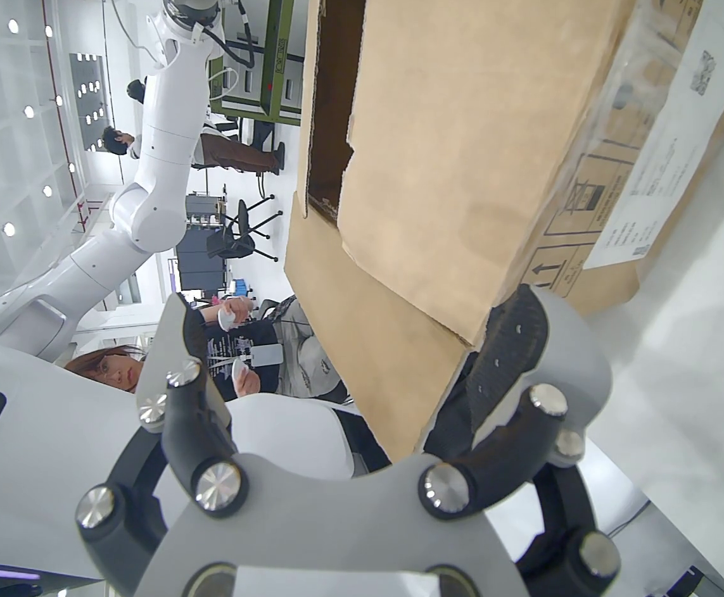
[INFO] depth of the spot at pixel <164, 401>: 3.0 inches.
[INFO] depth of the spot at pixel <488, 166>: 4.9 inches.
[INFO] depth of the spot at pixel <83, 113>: 180.6 inches.
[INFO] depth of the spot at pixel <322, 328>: 12.9 inches.
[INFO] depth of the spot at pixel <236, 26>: 53.8 inches.
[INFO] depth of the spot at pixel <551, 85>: 3.8 inches.
